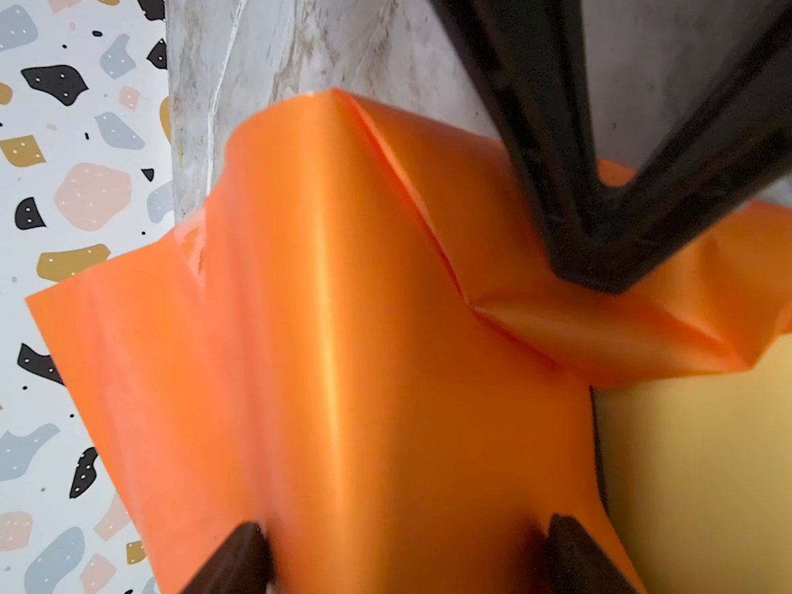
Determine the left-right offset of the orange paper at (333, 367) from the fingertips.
left: 1.2 centimeters
